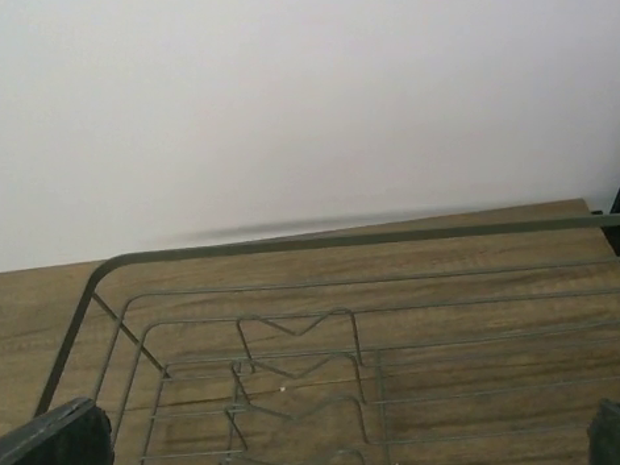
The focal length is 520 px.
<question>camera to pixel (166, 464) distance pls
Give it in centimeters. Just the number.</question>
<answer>37.4</answer>
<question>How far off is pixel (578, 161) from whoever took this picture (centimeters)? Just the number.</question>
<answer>46.4</answer>
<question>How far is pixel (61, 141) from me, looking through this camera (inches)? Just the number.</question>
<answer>17.1</answer>
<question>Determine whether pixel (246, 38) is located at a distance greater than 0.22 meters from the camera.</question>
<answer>yes</answer>
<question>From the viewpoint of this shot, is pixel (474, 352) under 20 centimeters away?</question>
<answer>no</answer>
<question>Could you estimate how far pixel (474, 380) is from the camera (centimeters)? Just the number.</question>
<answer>38.1</answer>
